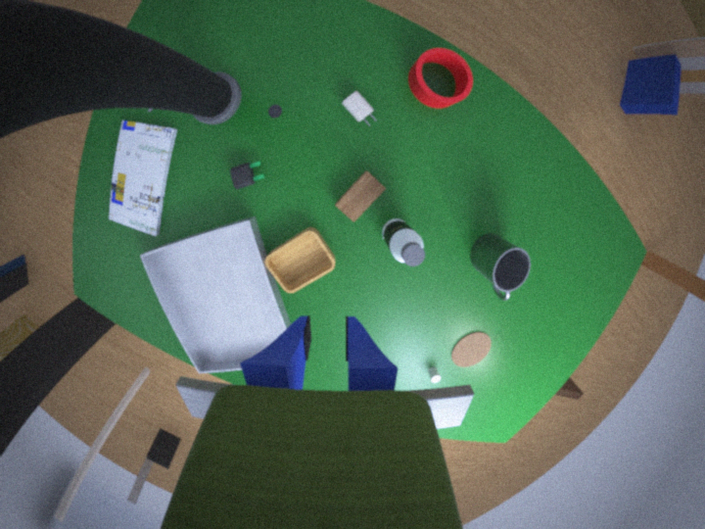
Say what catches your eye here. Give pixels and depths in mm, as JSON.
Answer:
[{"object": "tray", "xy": [301, 260], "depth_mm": 472}, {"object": "plug", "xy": [244, 174], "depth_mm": 394}, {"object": "charger", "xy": [358, 107], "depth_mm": 368}, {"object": "block", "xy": [359, 196], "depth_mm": 418}, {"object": "bottle", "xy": [403, 242], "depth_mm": 366}, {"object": "coin", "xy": [275, 111], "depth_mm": 380}]

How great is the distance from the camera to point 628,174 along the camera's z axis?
1122mm

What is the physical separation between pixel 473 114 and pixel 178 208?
0.547m

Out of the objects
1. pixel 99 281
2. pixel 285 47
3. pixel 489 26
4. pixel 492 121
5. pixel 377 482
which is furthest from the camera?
pixel 489 26

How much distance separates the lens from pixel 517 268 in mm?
438

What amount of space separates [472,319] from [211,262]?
0.533 meters

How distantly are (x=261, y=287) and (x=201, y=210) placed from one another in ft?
0.590

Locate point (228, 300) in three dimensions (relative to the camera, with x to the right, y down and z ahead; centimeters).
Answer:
(-23.9, 6.9, 49.3)

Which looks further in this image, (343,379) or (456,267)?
(343,379)

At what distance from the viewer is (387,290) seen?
504 mm

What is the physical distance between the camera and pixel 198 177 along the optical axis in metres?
0.411

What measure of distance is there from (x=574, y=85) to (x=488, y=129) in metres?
1.350

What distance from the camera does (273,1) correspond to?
0.304m

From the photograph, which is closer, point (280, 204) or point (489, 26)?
point (280, 204)

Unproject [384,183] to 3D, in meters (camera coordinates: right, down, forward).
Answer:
(0.052, -0.132, 0.435)

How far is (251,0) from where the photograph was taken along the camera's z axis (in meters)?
0.298

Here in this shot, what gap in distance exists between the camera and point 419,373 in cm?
58.7

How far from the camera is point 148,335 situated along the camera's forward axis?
522mm
